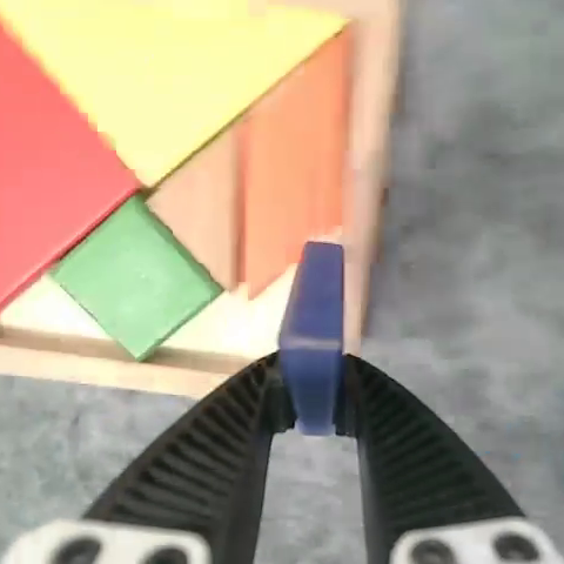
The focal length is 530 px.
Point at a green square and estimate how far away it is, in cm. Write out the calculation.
Position in the image: (136, 276)
Opposite edges: (93, 233), (178, 329)
Span in the image = √((178 − 93)² + (329 − 233)²) = 128 px
Real span ≈ 3.5 cm
Depth = focal length × real span / span in the image = 530 × 3.5 / 128 = 14.5 cm
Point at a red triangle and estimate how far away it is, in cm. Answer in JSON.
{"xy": [25, 178], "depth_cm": 14.4}
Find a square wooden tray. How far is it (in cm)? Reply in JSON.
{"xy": [375, 140], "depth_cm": 14.2}
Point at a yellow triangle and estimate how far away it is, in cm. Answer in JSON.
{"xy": [166, 71], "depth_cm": 13.7}
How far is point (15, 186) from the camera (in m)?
0.144
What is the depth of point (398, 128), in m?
0.147
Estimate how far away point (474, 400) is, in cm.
16.8
